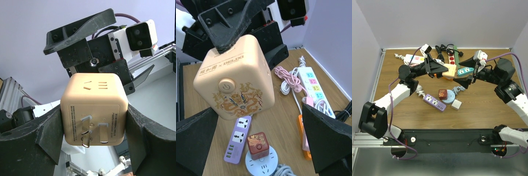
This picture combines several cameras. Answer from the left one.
Operator: Check whether the width of the cube seen at (94, 110) is under 3 cm.
Robot: no
